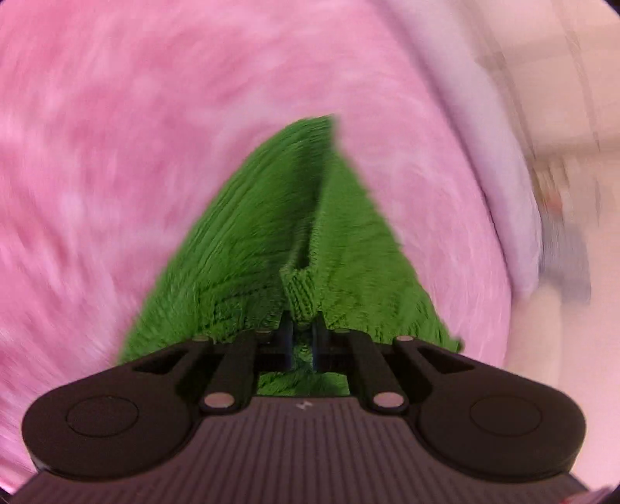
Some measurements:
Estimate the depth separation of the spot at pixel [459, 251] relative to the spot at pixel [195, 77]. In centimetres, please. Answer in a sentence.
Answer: Subtracting the depth of the spot at pixel [195, 77] from that of the spot at pixel [459, 251] gives 38.2 centimetres.
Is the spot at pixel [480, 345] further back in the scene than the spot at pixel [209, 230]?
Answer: yes
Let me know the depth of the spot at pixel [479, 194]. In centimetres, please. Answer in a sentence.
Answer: As far as I can tell, the spot at pixel [479, 194] is 75.9 centimetres from the camera.
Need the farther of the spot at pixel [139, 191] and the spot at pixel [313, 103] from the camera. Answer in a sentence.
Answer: Of the spot at pixel [139, 191] and the spot at pixel [313, 103], the one farther from the camera is the spot at pixel [313, 103].
